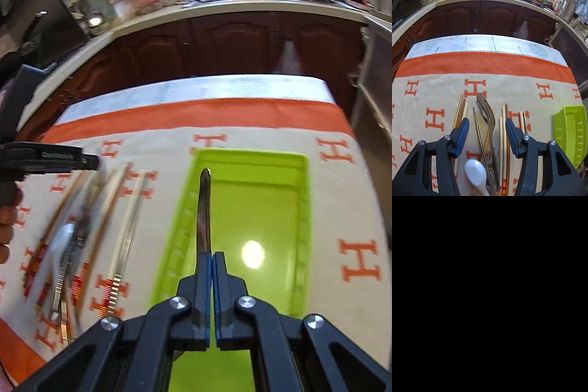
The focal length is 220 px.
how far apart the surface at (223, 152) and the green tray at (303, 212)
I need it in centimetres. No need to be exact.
Roughly 10cm.
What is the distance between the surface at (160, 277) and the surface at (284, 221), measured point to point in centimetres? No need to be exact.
Roughly 14cm.
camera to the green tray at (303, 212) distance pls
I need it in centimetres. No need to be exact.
Roughly 19cm.
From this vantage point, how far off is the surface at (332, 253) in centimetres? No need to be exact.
Roughly 18cm.
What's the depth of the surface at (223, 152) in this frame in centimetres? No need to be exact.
Roughly 23cm.
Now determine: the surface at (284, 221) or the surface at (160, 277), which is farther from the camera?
The surface at (284, 221).
